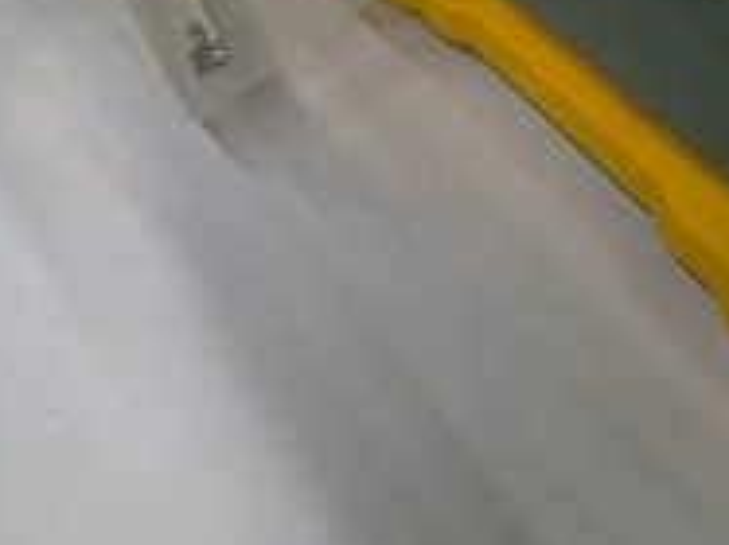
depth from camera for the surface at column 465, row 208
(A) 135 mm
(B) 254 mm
B
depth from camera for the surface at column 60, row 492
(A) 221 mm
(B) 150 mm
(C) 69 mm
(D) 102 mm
A
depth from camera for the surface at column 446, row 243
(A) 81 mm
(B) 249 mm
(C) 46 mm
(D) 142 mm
B
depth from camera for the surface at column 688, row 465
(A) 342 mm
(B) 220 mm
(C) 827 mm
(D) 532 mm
B
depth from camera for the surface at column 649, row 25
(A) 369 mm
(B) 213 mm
B
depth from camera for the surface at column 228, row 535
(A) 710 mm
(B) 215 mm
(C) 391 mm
B
